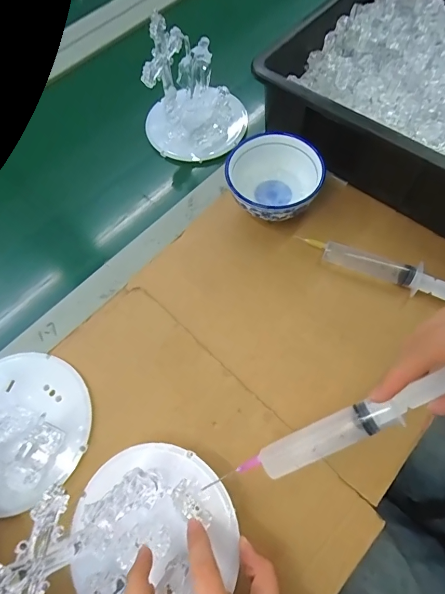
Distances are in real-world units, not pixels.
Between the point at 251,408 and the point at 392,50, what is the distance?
0.49m

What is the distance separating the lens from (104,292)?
0.39 metres

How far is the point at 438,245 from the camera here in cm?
38.9

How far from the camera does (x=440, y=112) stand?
437 mm

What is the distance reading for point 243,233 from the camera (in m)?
0.40

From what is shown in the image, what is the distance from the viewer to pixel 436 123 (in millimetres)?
426

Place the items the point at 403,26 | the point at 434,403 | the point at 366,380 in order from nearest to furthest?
the point at 434,403 → the point at 366,380 → the point at 403,26

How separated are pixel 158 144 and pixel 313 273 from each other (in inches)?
10.50

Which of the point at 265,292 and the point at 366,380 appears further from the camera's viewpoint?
the point at 265,292

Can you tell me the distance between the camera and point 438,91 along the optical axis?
1.439 ft

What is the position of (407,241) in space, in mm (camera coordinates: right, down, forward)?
(200, -59, 392)

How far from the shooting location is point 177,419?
32.9 centimetres

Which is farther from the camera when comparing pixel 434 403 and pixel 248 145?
pixel 248 145

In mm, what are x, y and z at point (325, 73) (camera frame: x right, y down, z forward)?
(122, -265, 430)

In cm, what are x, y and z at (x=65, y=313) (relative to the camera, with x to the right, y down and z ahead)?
(-16.3, 1.7, 38.8)

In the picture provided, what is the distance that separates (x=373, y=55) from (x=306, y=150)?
0.20m

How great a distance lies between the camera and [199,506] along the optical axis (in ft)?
0.89

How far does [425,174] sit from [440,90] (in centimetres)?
18.7

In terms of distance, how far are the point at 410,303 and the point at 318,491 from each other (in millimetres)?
194

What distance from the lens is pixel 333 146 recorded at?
0.39 meters

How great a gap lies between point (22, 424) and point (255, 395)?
20.0 centimetres

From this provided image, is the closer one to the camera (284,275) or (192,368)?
(192,368)

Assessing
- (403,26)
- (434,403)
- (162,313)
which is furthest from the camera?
(403,26)
